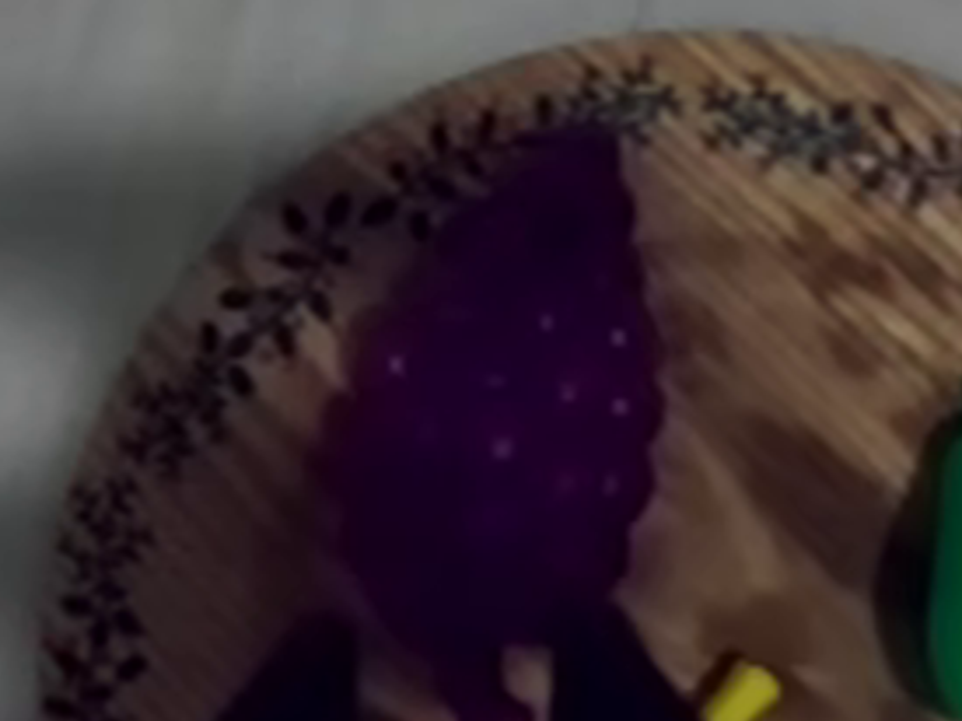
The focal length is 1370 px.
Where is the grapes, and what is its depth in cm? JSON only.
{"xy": [512, 400], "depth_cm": 25.4}
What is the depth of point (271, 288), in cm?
30.6
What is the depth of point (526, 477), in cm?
25.3
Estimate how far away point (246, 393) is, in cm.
30.3
